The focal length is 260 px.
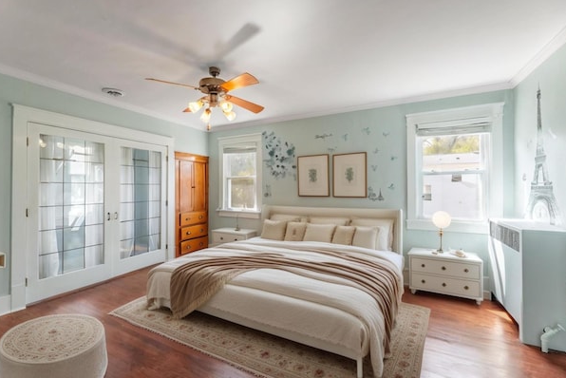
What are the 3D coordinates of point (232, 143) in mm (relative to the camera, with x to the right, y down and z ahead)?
(-1031, -915, 5303)

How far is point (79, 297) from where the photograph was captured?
3.25 m

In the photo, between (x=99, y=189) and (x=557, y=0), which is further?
(x=99, y=189)

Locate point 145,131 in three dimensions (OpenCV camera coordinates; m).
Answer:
(-2.25, -0.95, 4.27)

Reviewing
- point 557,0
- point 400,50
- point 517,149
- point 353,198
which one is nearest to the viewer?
point 557,0

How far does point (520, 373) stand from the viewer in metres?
2.02

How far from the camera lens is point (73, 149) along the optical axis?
11.1 ft

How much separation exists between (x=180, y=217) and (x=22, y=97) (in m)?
2.76

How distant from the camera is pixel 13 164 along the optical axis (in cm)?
283

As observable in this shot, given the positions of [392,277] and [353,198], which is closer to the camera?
[392,277]

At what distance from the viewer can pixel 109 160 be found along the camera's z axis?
12.3 ft

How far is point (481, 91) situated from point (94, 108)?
5.16 m

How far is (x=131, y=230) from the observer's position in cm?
415

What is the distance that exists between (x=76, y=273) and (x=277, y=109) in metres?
3.67

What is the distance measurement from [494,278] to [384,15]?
10.5ft

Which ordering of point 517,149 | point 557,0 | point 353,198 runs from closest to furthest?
1. point 557,0
2. point 517,149
3. point 353,198

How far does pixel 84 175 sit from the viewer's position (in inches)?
138

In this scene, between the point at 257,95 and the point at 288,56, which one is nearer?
the point at 288,56

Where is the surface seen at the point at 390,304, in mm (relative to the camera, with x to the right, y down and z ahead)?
(925, 992, 2318)

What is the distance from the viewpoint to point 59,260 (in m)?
3.30

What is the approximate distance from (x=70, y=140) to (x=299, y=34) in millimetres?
3192

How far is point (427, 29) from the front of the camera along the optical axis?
85.1 inches

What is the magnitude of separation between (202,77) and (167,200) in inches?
100
